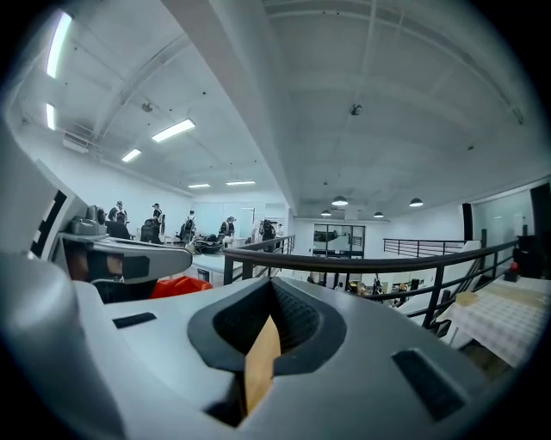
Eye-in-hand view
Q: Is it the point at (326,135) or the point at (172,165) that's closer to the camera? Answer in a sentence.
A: Between the point at (326,135) and the point at (172,165), the lens is nearest to the point at (326,135).
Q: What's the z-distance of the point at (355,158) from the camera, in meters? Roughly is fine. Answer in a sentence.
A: The range from the camera to the point at (355,158) is 2.8 m.
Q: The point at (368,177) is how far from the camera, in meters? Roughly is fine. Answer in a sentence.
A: The point at (368,177) has a depth from the camera of 3.4 m.
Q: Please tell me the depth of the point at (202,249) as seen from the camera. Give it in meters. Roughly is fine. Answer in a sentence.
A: The scene depth at the point at (202,249) is 1.6 m.
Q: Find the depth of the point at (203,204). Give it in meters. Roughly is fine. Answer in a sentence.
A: From where the picture was taken, the point at (203,204) is about 5.9 m away.
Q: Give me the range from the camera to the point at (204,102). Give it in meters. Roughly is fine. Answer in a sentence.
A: In this image, the depth of the point at (204,102) is roughly 1.9 m.
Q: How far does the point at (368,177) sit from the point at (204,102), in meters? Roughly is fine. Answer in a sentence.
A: The point at (204,102) and the point at (368,177) are 4.6 m apart.
